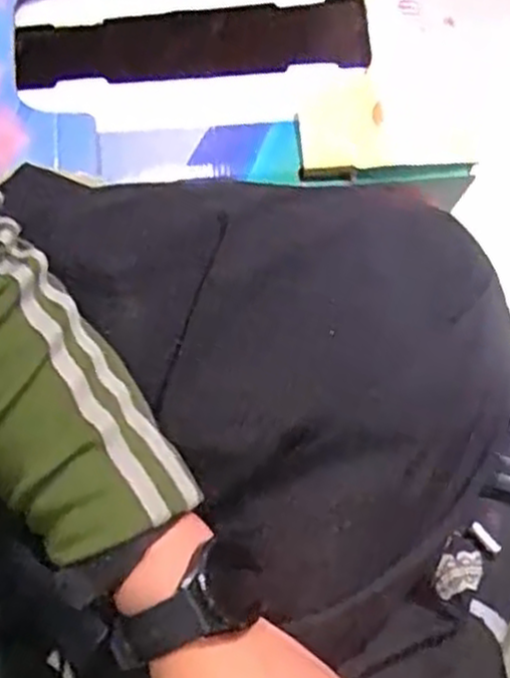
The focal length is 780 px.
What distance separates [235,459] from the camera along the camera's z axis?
0.426 meters

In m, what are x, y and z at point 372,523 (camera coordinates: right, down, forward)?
(0.065, 0.101, 0.440)

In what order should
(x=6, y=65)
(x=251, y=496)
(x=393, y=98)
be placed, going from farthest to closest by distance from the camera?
1. (x=393, y=98)
2. (x=6, y=65)
3. (x=251, y=496)

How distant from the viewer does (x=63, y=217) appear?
469 mm

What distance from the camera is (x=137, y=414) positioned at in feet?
1.330

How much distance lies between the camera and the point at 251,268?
44.5 centimetres

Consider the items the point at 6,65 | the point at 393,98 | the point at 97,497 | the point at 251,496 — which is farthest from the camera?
the point at 393,98

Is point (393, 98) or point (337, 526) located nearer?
point (337, 526)

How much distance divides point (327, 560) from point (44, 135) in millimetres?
346

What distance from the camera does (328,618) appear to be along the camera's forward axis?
443 mm

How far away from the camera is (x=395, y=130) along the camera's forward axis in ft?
2.350

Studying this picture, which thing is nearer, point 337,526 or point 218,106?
point 337,526

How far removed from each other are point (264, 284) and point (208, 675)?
0.662 feet

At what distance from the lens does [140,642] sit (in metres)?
0.385

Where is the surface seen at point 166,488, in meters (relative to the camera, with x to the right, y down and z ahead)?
(-0.044, 0.073, 0.390)

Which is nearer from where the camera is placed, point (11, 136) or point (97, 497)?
point (97, 497)

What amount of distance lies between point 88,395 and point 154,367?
0.052m

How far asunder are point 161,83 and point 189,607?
1.221 feet

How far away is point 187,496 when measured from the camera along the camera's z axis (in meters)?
0.395

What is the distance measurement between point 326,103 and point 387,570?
32.3cm

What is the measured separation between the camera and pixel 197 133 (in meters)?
0.570

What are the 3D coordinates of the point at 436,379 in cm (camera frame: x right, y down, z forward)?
(10.0, 2.2, 43.9)

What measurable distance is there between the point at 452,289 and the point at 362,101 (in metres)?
0.196
